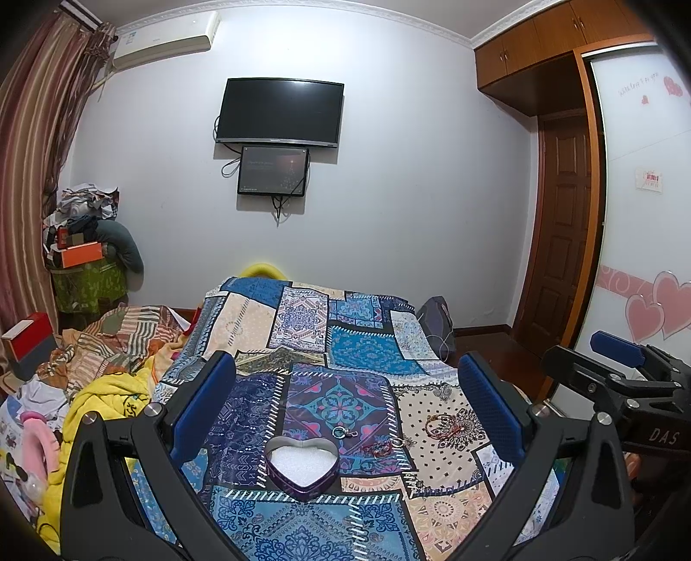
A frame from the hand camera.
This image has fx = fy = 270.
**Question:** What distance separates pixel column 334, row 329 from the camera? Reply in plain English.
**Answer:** The camera is separated from pixel column 334, row 329 by 0.83 metres.

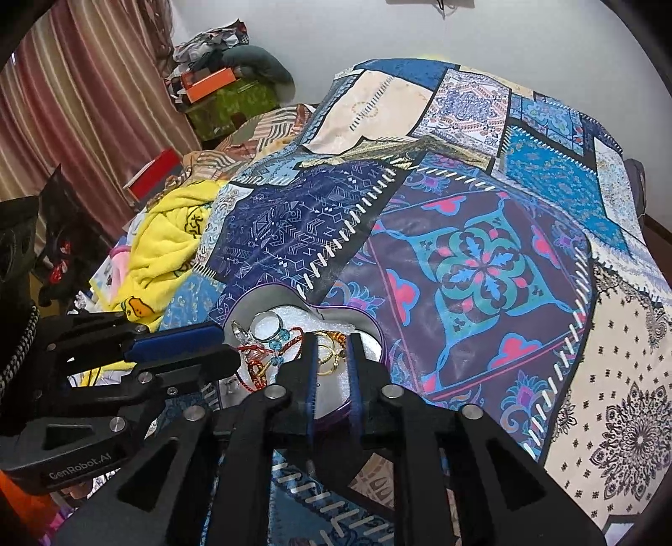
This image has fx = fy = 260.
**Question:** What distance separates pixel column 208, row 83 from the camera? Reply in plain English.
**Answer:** The camera is separated from pixel column 208, row 83 by 0.99 metres.

